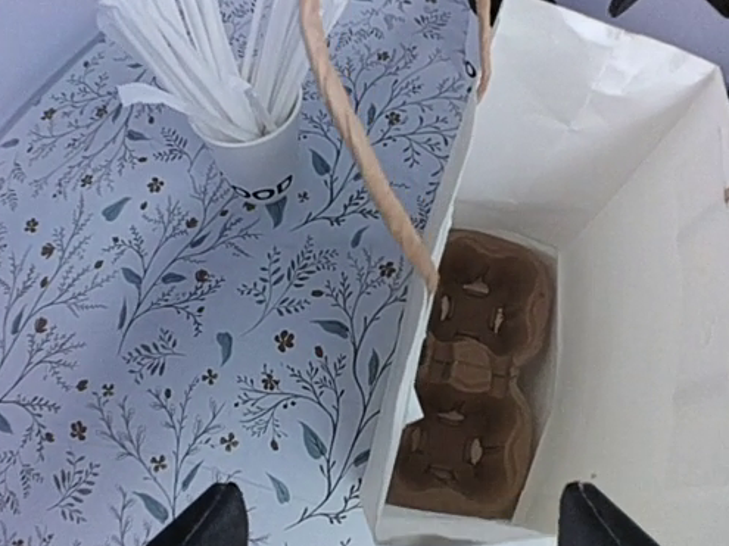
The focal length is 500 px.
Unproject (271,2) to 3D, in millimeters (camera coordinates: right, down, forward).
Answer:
(-67, -188, 312)

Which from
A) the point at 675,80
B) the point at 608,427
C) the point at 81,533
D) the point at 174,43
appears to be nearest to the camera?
the point at 675,80

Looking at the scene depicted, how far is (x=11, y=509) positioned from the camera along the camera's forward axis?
334 mm

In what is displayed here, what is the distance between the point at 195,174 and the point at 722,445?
1.492ft

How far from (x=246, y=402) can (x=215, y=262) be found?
12.3 cm

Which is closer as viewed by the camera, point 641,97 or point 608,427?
point 641,97

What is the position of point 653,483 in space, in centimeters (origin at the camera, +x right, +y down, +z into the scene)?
(11.6, 8.7, 16.8)

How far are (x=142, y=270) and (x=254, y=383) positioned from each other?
145 mm

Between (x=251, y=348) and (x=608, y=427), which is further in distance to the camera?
(x=251, y=348)

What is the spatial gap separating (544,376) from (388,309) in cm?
13.8

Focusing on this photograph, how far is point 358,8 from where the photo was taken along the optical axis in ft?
1.802

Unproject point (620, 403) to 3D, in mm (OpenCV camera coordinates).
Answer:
(127, 66, 222)

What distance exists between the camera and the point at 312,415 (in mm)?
379

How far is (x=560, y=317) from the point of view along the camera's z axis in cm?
34.8

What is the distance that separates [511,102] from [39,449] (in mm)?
447

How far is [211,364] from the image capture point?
0.392m

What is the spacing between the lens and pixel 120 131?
0.473m

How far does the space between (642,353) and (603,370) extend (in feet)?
0.151

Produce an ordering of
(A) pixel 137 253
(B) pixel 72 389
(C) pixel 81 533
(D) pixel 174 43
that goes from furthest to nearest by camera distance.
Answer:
(A) pixel 137 253, (B) pixel 72 389, (C) pixel 81 533, (D) pixel 174 43

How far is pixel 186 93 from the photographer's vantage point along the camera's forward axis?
32.0 centimetres

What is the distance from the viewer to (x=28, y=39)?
0.455 metres

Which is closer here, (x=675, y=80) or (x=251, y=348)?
(x=675, y=80)

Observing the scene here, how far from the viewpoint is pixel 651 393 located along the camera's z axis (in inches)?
7.65
